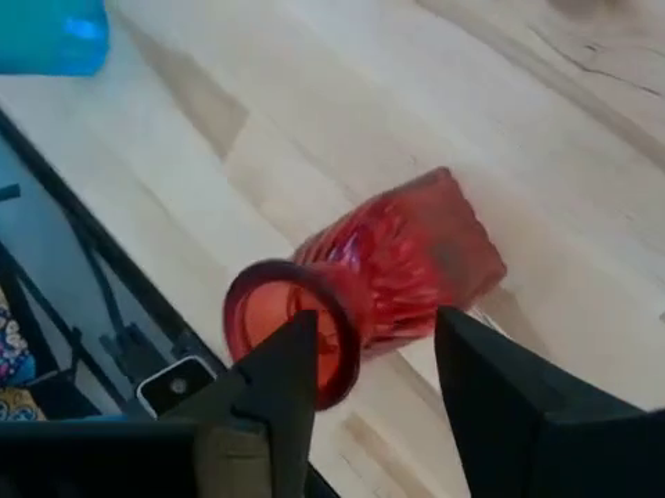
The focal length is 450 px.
Compute the lateral displacement of the red vase located at (x=403, y=270) from the center of the fingertips. A rough figure will do.
Right: 8 millimetres
how much further forward from the gripper tips to the red vase located at (x=403, y=270)
A rough figure will do.
19 millimetres
